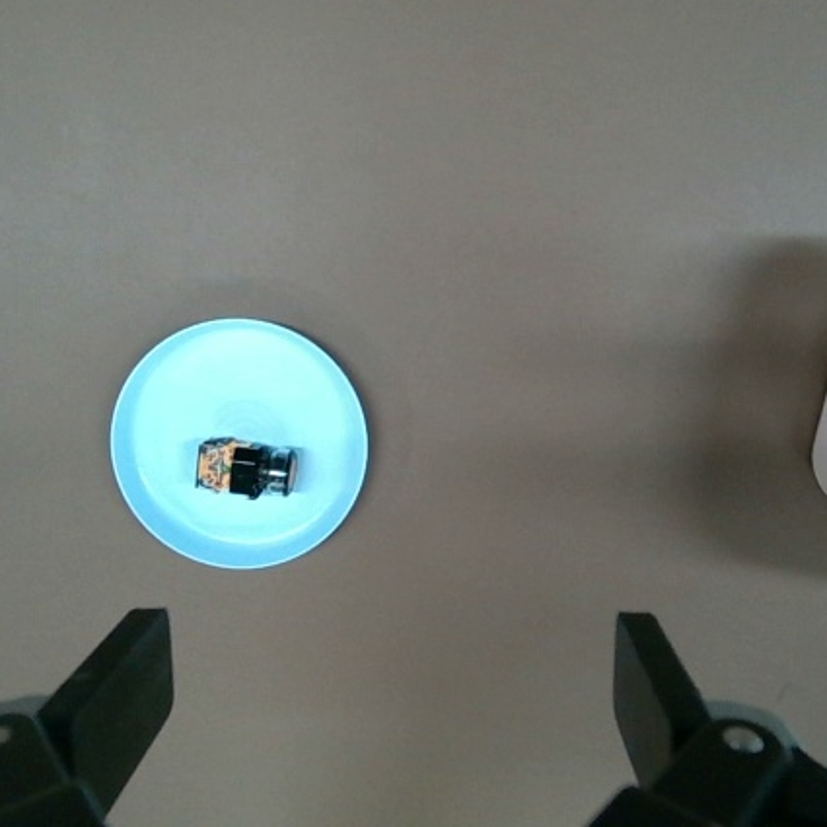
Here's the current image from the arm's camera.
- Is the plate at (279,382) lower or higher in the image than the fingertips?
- higher
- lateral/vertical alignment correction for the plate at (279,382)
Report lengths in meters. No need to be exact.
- left: 0.11 metres, up: 0.02 metres
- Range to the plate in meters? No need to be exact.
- roughly 0.56 metres
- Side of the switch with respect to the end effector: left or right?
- left
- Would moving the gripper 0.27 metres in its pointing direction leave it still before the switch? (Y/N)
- Y
